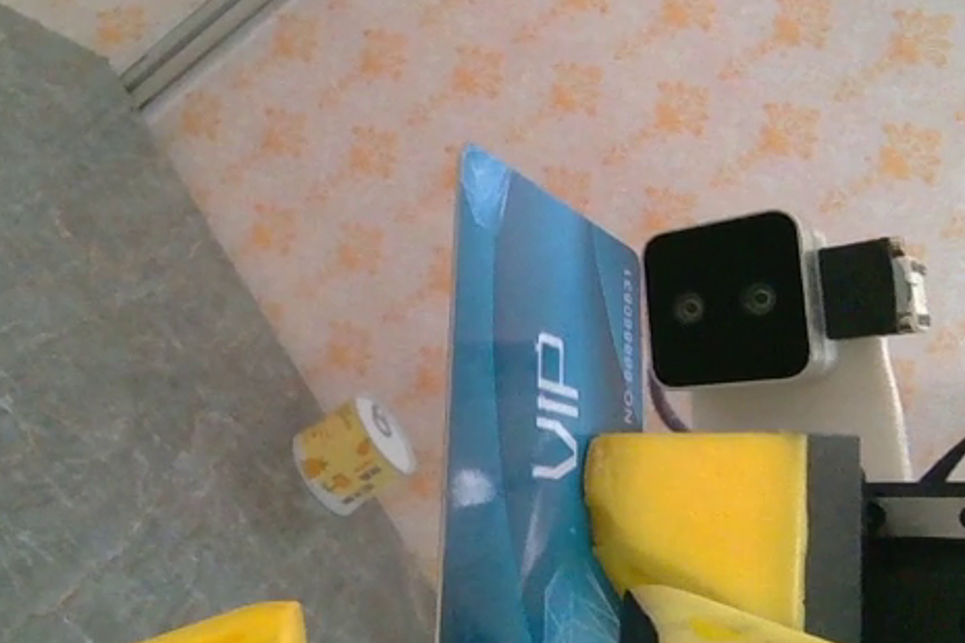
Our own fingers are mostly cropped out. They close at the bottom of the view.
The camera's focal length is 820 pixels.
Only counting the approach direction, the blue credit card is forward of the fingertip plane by 1.3 inches.
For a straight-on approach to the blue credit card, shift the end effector 0.4 inches right and 0.8 inches up.
